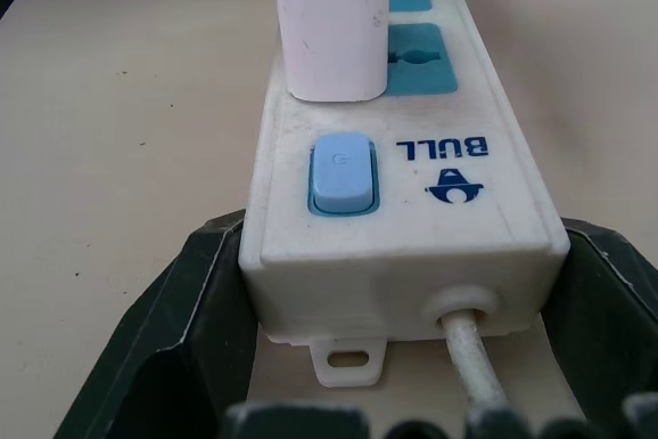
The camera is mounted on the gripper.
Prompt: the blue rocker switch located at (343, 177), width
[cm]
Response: The blue rocker switch located at (343, 177): about 1.0 centimeters.

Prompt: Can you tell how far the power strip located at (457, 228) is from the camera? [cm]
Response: It's roughly 7.4 centimeters from the lens.

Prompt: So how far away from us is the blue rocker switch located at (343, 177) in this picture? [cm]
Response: The blue rocker switch located at (343, 177) sits about 7.8 centimeters away.

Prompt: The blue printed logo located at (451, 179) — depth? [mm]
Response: Looks like 81 millimeters.

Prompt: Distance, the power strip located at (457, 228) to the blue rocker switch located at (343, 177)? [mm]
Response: It comes to 21 millimeters.

